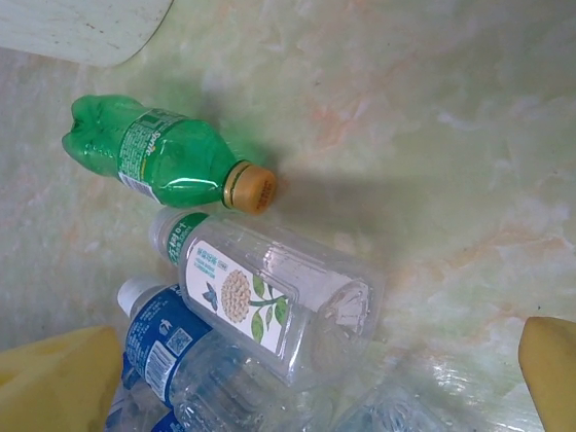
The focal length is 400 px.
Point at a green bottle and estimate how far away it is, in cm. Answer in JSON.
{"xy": [166, 154], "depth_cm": 24.4}
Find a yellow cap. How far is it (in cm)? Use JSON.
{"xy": [250, 187], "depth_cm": 23.5}
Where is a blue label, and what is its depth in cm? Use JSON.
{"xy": [166, 329], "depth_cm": 22.8}
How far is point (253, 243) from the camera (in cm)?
19.7
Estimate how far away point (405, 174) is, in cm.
20.9
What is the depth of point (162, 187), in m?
0.249
